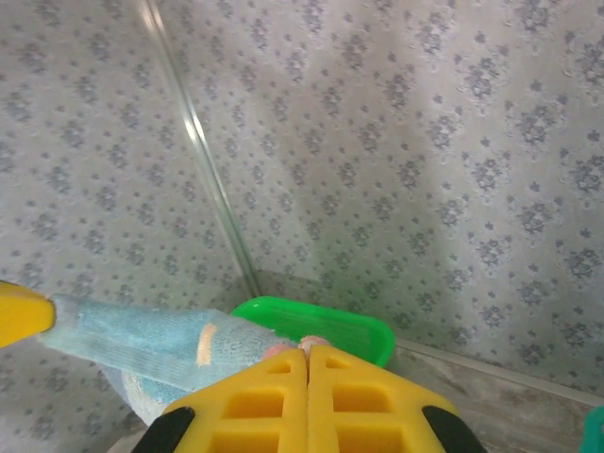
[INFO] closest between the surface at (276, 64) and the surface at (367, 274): The surface at (276, 64)
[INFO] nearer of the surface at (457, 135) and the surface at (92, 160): The surface at (457, 135)
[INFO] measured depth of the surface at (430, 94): 508 mm
